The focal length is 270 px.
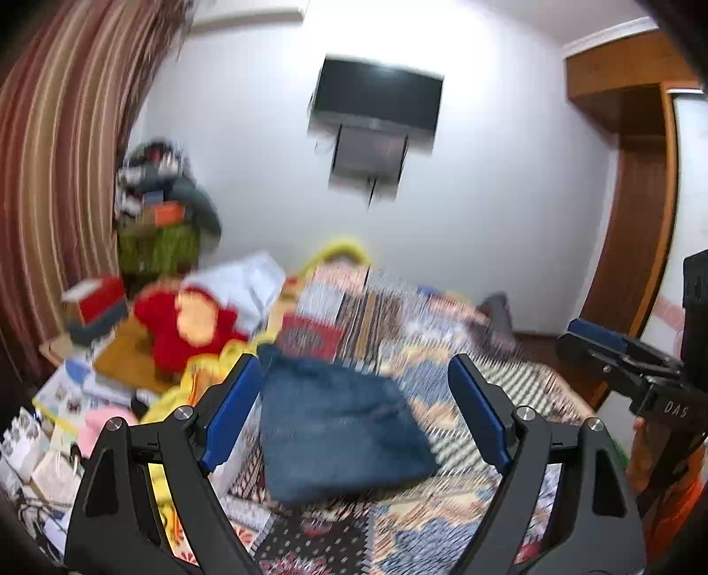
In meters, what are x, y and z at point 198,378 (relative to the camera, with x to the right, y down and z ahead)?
(-0.256, 0.154, 0.372)

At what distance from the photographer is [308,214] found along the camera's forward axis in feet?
5.399

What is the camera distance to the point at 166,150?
1.295 metres

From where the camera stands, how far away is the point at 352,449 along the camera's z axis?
323 mm

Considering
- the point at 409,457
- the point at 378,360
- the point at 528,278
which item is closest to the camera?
the point at 409,457

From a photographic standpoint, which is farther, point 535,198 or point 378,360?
point 535,198

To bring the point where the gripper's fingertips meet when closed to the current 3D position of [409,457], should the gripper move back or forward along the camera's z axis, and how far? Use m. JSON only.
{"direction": "forward", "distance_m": 0.181}

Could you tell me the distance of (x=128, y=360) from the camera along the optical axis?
0.482 meters

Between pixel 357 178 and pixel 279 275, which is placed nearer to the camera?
pixel 279 275

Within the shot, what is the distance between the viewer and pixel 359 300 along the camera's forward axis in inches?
33.64

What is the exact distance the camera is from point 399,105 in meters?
1.328

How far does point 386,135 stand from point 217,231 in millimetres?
1232

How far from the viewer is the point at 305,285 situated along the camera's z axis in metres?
0.852

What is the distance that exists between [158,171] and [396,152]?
1.431 metres

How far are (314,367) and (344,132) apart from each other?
4.576ft

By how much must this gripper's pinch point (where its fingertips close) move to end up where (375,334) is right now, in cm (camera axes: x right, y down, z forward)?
(5.6, 9.4, 57.0)

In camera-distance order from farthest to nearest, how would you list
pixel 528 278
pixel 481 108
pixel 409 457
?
pixel 528 278 > pixel 481 108 > pixel 409 457

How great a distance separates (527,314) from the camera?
6.280 ft

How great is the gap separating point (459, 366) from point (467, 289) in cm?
188.7

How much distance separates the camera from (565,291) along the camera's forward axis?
1.837 m

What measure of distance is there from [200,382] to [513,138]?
2049 mm

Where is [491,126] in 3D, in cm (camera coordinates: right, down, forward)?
(90.4, -104.4, 140.0)

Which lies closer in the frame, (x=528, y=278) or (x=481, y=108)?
(x=481, y=108)

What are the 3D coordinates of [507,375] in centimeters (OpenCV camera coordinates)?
(39.8, 23.7, 59.7)

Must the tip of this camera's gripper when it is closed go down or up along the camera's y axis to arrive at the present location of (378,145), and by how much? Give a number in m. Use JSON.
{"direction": "up", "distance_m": 0.839}

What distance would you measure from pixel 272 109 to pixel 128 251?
124.3cm

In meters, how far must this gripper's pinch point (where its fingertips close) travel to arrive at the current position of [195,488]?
0.097
